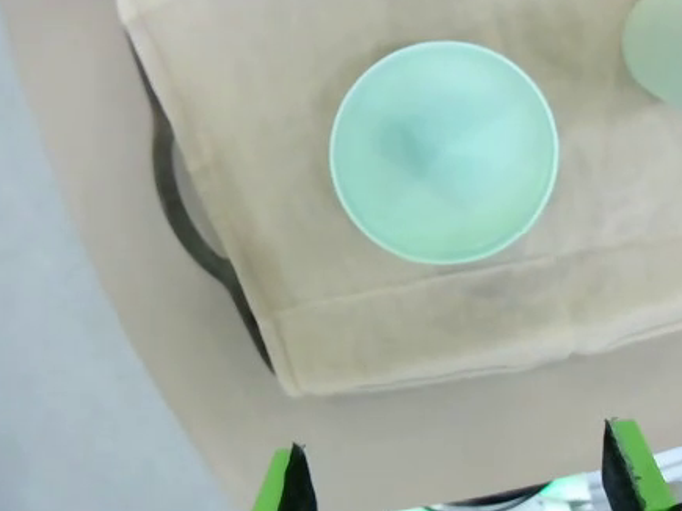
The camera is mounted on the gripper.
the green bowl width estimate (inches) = 4.9
